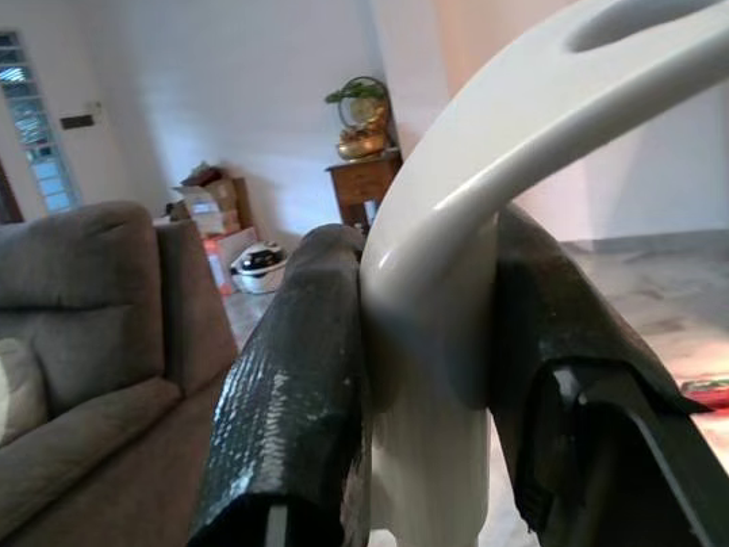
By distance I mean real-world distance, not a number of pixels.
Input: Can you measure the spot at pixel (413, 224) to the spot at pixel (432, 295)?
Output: approximately 0.9 cm
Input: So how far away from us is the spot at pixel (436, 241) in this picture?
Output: approximately 6.3 cm
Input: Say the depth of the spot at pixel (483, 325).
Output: approximately 7.2 cm
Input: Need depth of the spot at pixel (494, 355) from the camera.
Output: approximately 7.5 cm
